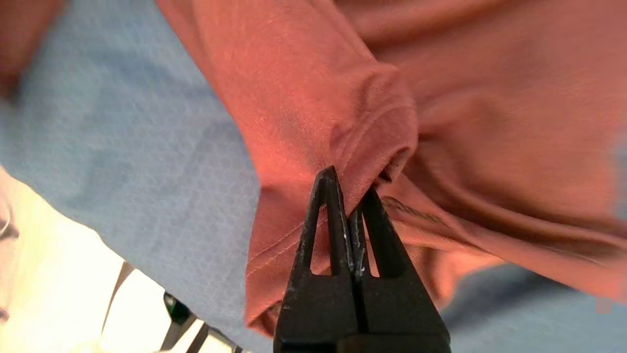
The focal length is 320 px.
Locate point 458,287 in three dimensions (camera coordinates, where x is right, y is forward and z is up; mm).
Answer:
(77, 168, -59)

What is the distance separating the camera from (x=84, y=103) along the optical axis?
0.166 metres

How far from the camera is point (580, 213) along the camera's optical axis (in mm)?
133

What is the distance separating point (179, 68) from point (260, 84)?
0.057 metres

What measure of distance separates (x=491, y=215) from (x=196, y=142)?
0.148 meters

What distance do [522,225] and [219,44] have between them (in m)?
0.154

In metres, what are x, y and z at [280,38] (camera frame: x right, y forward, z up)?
(-0.014, 0.127, 0.056)

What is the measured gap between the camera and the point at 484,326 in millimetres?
172

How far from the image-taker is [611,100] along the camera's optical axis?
12.1 centimetres

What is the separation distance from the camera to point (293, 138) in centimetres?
13.6

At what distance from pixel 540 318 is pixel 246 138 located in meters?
0.177

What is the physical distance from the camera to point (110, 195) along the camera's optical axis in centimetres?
18.4

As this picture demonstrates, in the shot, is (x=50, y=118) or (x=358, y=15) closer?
(x=358, y=15)

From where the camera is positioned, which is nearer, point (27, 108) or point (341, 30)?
point (341, 30)

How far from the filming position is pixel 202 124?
16.7cm

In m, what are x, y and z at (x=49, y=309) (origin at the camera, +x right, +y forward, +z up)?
(-1.137, 1.333, -0.561)

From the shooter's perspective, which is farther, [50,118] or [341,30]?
[50,118]

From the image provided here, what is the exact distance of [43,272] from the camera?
129.9 centimetres

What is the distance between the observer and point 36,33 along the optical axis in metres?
0.172

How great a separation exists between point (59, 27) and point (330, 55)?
152 millimetres

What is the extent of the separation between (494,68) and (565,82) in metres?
0.026
